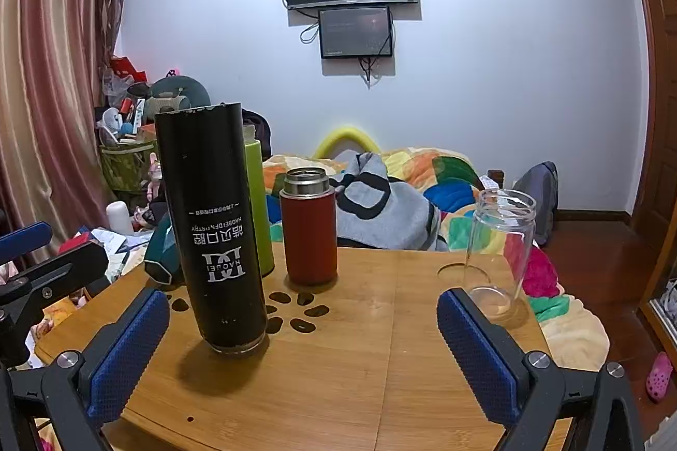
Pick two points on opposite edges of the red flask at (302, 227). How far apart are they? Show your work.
Real size ≈ 5.8 cm
Endpoints: (283, 229), (336, 226)
Apparent size = √((336 − 283)² + (229 − 226)²) = 53 px
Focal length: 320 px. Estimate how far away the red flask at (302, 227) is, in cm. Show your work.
Depth = focal length × real size ÷ apparent size = 320 × 5.8 ÷ 53 = 35.0 cm
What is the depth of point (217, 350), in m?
0.253
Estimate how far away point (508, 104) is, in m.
1.515
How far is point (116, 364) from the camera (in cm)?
7.0
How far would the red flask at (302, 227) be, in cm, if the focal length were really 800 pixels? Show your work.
Depth = focal length × real size ÷ apparent size = 800 × 5.8 ÷ 53 = 87.5 cm
